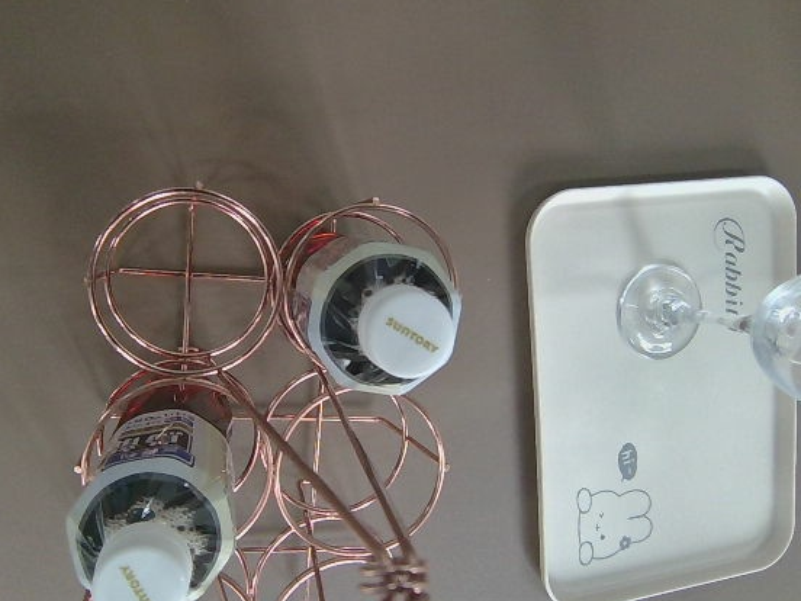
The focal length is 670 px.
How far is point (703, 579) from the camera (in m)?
0.521
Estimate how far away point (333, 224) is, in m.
0.430
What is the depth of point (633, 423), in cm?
49.9
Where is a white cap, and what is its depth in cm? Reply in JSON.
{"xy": [141, 581], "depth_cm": 21.3}
